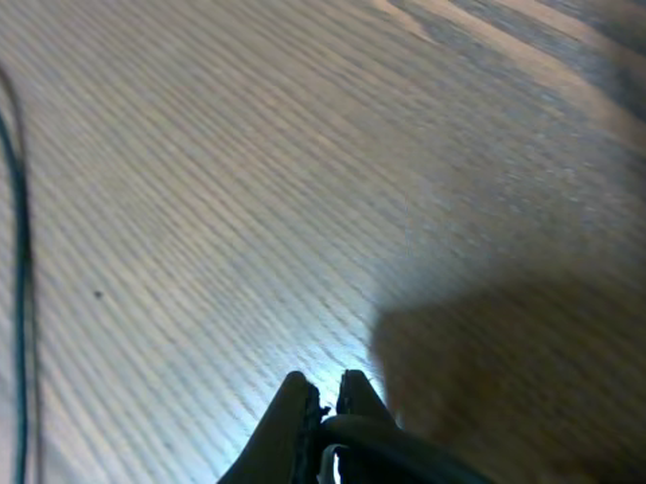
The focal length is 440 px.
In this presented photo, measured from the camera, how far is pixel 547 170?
111 millimetres

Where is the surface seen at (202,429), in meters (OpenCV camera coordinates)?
(-0.038, 0.059, 0.137)

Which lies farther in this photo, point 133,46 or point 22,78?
point 22,78

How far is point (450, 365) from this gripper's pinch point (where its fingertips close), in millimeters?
38

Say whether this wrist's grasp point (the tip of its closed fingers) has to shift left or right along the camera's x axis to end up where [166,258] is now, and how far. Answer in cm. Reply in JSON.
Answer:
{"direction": "left", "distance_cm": 5.3}

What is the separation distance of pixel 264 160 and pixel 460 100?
0.06m

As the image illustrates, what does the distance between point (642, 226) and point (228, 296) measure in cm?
11.4

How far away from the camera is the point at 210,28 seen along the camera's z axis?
0.509 ft

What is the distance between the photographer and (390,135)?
0.13 metres

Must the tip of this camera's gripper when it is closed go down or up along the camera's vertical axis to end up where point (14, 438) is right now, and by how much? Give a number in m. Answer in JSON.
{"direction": "down", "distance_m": 0.042}

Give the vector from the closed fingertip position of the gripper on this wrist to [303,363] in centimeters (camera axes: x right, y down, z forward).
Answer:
(-0.5, 0.1, 3.2)

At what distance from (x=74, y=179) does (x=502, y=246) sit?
15.7 cm

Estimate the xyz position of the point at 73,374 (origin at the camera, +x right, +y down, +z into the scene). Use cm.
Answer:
(-9.2, 4.9, 15.9)

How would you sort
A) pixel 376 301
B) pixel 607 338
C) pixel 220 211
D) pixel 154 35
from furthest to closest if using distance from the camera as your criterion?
1. pixel 154 35
2. pixel 220 211
3. pixel 376 301
4. pixel 607 338

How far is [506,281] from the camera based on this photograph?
0.11 m

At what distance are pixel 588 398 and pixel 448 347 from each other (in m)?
0.03

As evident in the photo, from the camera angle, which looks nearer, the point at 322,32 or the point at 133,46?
the point at 322,32

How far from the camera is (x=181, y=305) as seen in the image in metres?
0.14

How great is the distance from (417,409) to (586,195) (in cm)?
6.9

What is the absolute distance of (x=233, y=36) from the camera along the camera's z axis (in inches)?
5.94

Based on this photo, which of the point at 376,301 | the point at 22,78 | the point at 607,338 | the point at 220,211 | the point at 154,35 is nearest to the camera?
the point at 607,338

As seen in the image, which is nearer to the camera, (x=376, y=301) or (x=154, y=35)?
(x=376, y=301)

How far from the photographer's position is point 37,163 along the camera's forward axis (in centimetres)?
17.9

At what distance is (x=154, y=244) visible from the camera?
152 mm

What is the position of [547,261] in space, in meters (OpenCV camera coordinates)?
(0.056, 0.005, 0.108)

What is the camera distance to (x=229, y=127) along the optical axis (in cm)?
14.7
